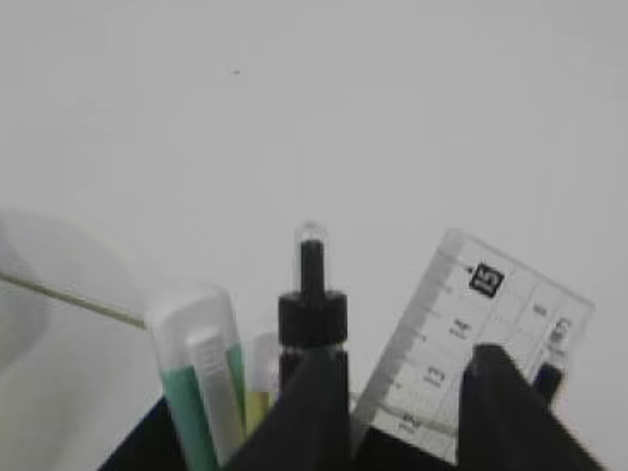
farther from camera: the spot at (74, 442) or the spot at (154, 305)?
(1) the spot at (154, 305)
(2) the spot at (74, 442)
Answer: 1
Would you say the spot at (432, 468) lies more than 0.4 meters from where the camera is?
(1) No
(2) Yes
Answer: 1
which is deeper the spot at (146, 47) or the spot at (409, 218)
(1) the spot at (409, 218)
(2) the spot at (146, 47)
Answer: 2
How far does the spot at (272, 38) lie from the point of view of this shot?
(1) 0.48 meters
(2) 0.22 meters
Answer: 1
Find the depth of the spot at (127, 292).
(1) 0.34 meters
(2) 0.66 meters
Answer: 1
